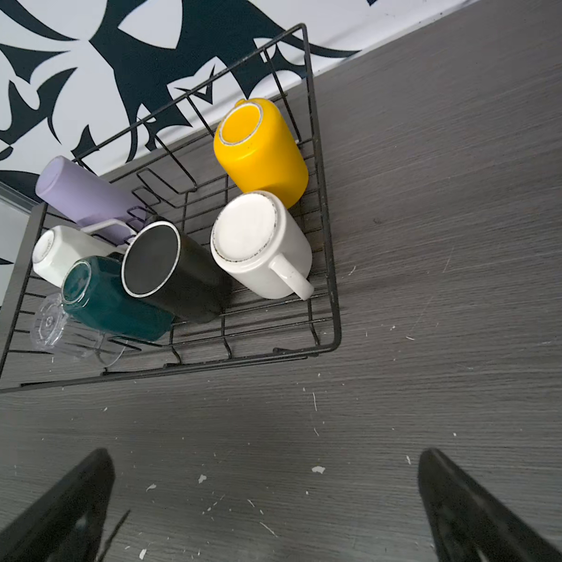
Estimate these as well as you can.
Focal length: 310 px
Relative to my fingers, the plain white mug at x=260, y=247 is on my left.
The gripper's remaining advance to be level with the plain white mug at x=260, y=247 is twenty centimetres.
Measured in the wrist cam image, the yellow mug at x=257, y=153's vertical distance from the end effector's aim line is six centimetres up.
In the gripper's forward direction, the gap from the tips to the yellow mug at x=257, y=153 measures twenty-seven centimetres.
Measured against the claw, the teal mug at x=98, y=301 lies left.
